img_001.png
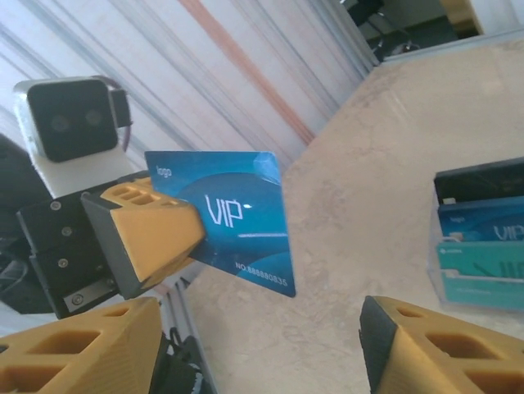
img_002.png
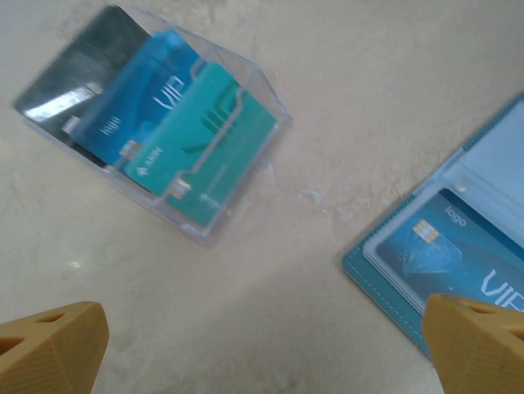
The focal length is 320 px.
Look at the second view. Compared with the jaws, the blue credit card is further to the left in the image.
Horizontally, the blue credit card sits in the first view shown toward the right.
